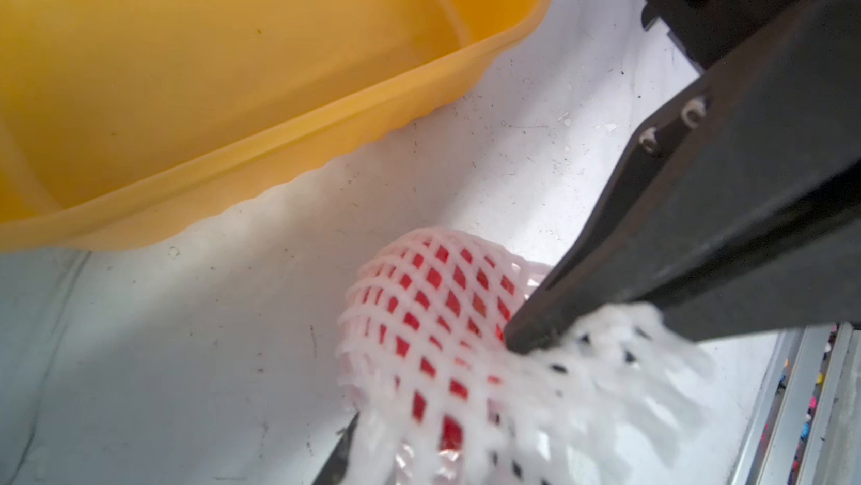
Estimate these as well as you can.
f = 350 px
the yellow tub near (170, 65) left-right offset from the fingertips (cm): left 12
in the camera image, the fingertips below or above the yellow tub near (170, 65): below
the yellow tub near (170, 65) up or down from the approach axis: up
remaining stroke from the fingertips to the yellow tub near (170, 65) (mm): 109
